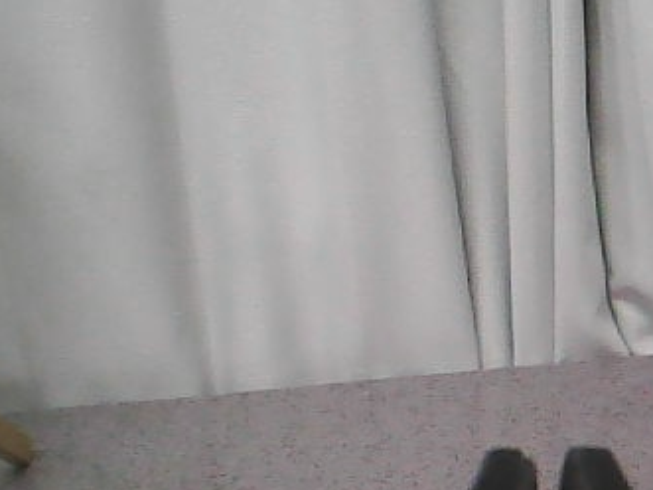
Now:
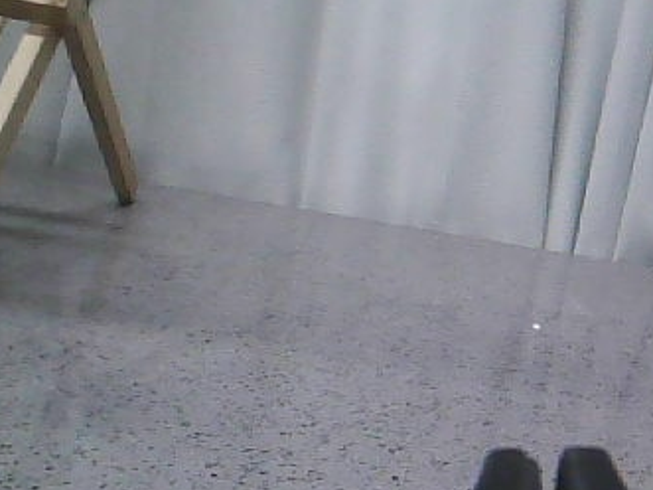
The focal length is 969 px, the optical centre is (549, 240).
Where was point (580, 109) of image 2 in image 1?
[487, 221]
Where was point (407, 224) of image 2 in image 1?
[332, 379]
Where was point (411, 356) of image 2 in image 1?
out of view
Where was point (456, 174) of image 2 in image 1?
[371, 320]
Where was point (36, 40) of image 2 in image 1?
out of view
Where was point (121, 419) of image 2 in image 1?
out of view
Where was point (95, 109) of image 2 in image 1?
out of view
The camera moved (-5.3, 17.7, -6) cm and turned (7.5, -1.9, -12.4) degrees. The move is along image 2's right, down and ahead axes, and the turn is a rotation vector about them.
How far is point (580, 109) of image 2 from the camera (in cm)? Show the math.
Match in image 1: (487, 221)
Lens distortion: small
Without the rotation = (487, 221) rotated by (-7.5, 1.9, 12.4) degrees = (511, 338)
Disparity in y = 338 - 109 = 229 px
Pixels from centre = 338 - 240 = 98 px
Depth = (focal length * move down - pixels from centre * move ahead) / disparity = (969 * 17.7 - 98 * (-6)) / 229 = (17151.3 - (-588)) / 229 = 17739.3 / 229 = 77.5 cm
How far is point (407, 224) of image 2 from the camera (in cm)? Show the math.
Match in image 1: (332, 379)
Lens distortion: small
Without the rotation = (332, 379) rotated by (-7.5, 1.9, 12.4) degrees = (321, 461)
Disparity in y = 461 - 224 = 237 px
Pixels from centre = 461 - 240 = 221 px
Depth = (focal length * move down - pixels from centre * move ahead) / disparity = (969 * 17.7 - 221 * (-6)) / 237 = (17151.3 - (-1326)) / 237 = 18477.3 / 237 = 78.0 cm
